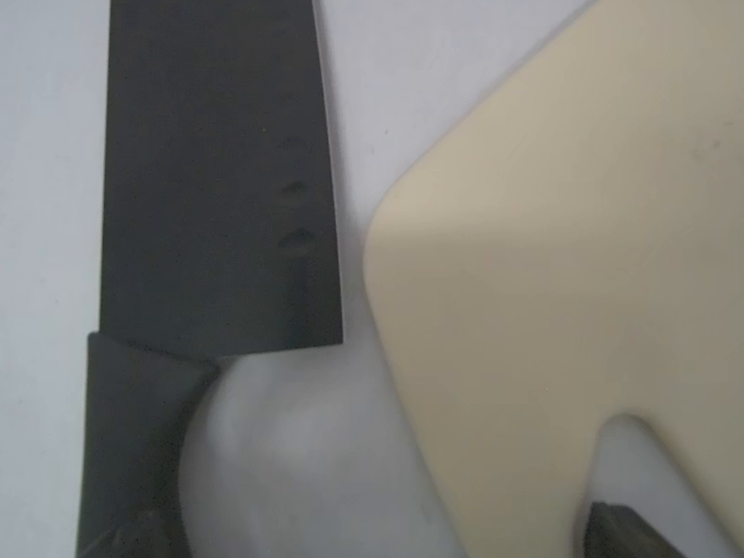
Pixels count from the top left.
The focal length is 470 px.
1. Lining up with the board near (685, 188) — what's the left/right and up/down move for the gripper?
7.5 cm to the right, 5.4 cm up
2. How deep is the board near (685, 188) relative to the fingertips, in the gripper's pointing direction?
3.5 cm
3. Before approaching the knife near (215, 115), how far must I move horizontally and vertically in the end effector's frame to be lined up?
3.3 cm to the left, 6.1 cm up
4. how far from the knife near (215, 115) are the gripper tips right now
9.9 cm
